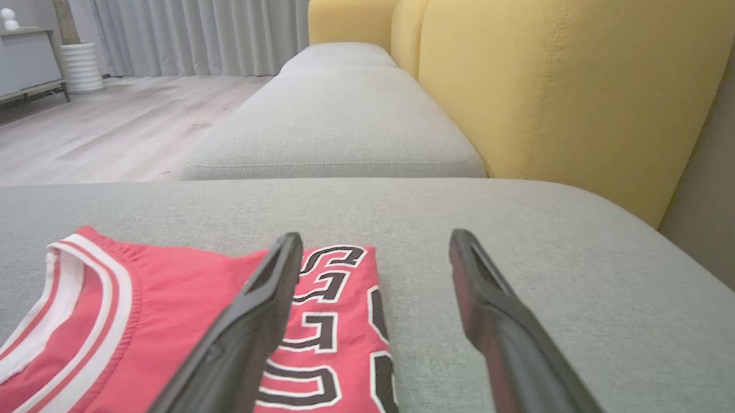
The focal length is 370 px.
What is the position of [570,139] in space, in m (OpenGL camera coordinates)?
(0.323, 0.106, -0.577)

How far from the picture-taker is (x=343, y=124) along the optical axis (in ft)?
2.362

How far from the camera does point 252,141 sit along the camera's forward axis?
0.664 meters

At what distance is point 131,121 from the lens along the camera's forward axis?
6.926 ft

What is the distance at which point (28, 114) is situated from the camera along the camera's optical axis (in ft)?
7.608

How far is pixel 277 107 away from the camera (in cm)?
84.1

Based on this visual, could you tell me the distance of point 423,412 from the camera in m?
0.191

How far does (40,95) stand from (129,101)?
2.643 ft

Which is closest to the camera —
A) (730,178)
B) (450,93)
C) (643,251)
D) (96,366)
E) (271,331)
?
(271,331)

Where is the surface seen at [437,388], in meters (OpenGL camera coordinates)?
(0.039, -0.103, -0.203)

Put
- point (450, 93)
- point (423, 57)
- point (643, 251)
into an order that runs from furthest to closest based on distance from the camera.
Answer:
point (423, 57)
point (450, 93)
point (643, 251)

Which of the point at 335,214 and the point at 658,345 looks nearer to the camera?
the point at 658,345

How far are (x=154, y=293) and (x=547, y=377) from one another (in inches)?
8.67

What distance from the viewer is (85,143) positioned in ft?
5.793

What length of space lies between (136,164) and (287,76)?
0.751 metres

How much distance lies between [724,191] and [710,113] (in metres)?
0.124

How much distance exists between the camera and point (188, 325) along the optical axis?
19.7 cm

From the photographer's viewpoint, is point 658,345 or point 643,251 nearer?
point 658,345

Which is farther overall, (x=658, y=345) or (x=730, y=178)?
(x=730, y=178)

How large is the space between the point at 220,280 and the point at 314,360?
8.1 cm

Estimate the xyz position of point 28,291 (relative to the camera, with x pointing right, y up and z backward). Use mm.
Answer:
(-248, -62, -260)

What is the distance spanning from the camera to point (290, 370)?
190 mm

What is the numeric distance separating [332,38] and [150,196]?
2554 millimetres
